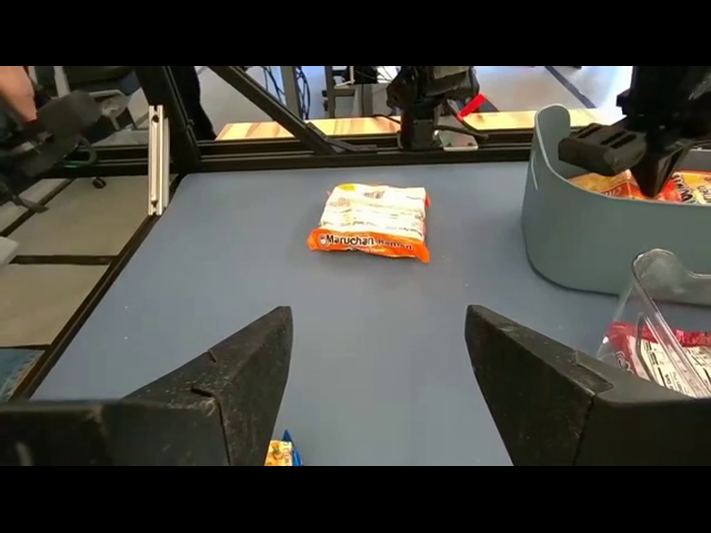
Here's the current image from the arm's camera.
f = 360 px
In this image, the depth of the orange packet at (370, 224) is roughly 0.39 meters.
